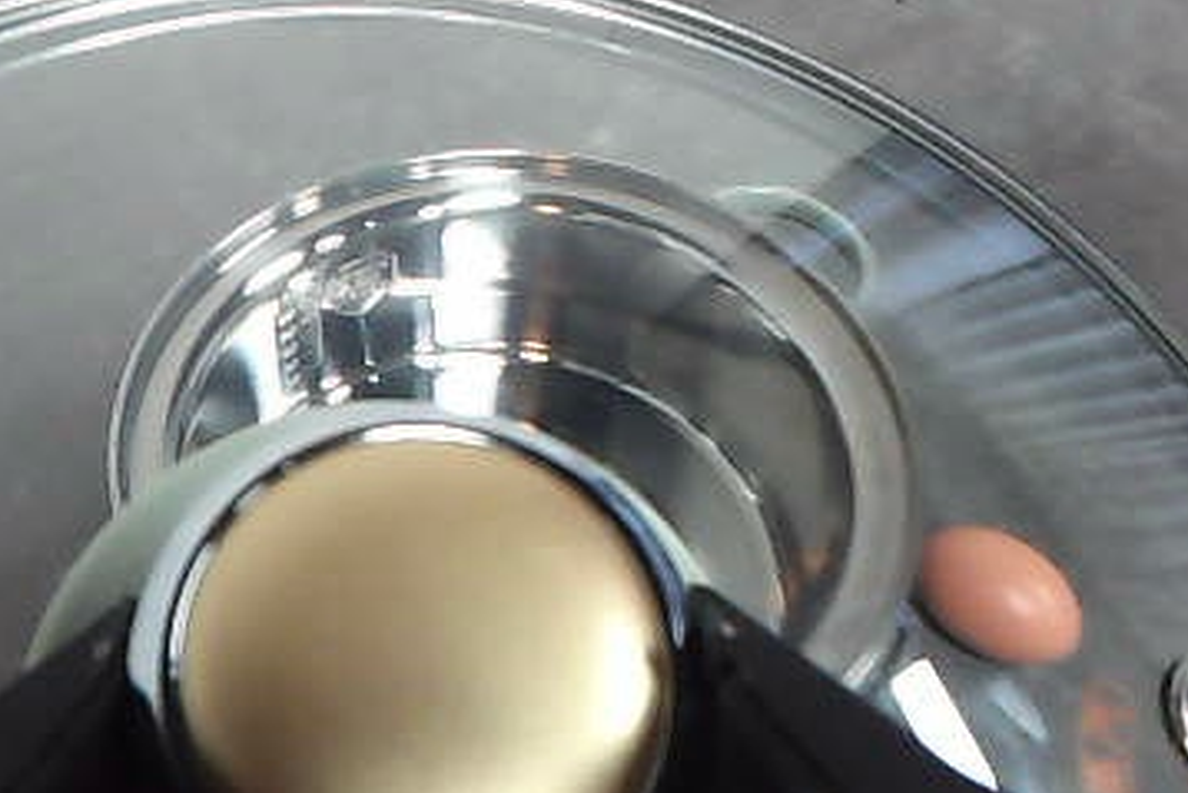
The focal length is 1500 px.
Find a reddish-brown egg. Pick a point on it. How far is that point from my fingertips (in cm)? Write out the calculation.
Where the fingertips would meet: pixel (414, 641), depth ≈ 13.3 cm
Reddish-brown egg: pixel (1000, 598), depth ≈ 53.0 cm
Forward = object depth − fingertip depth = 53.0 − 13.3 = 39.7 cm
Right of the fingertips ≈ 20.5 cm
Down from the fingertips ≈ 6.5 cm
Total distance = √(forward² + right² + down²) = √(39.7² + 20.5² + 6.5²) = 45.2 cm
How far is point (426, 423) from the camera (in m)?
0.12
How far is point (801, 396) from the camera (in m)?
0.49
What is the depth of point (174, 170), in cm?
71.3
